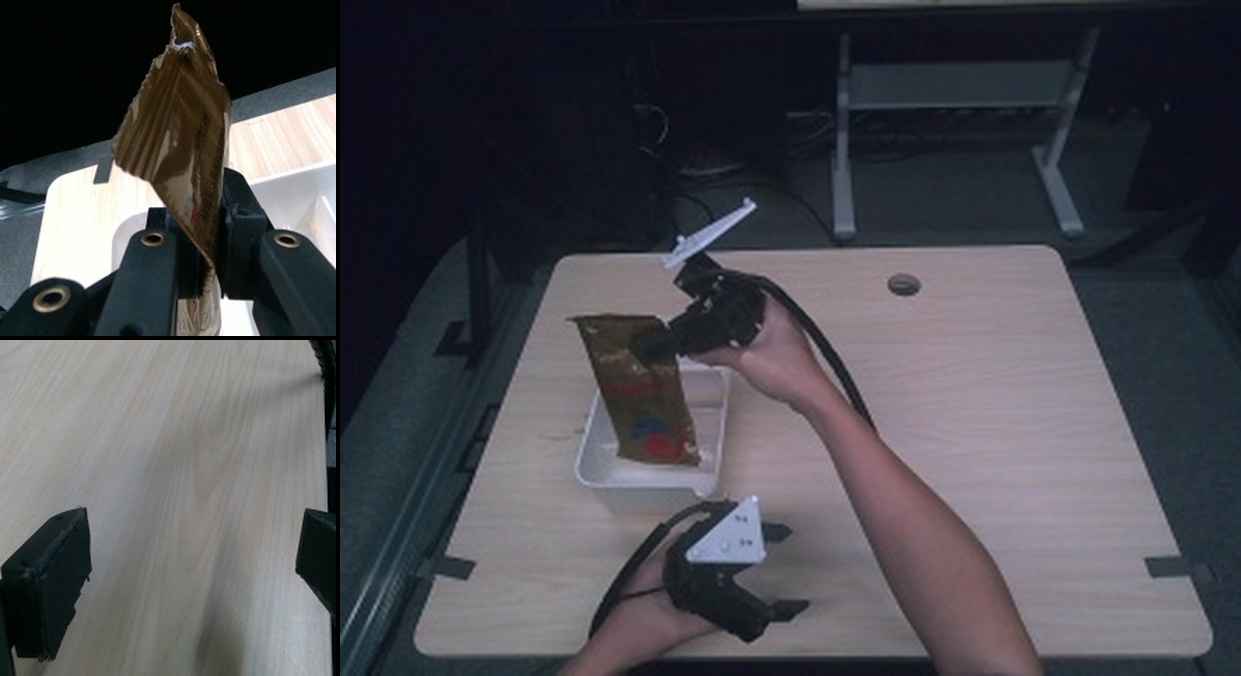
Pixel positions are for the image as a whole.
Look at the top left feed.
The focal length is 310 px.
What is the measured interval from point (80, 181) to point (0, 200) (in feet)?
4.128

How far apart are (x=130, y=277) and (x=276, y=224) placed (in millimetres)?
240

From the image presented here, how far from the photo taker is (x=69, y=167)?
1.448m

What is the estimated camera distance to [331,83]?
45.63 inches

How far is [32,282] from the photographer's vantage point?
0.349 m

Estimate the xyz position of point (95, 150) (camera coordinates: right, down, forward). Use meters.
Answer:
(-0.340, -0.083, 1.443)

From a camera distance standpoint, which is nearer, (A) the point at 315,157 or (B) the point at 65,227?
(A) the point at 315,157

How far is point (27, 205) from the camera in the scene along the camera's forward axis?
4.580ft

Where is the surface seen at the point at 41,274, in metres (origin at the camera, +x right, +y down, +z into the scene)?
(-0.145, 0.123, 0.350)

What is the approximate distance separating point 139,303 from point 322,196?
0.750ft

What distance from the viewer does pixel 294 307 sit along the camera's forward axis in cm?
5.4

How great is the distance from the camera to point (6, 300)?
112.3 cm

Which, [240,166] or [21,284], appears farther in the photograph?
[21,284]

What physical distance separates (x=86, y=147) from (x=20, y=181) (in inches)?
14.35

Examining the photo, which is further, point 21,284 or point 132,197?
point 21,284

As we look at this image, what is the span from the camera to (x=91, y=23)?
0.921 metres

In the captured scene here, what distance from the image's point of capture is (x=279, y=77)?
3.708 feet
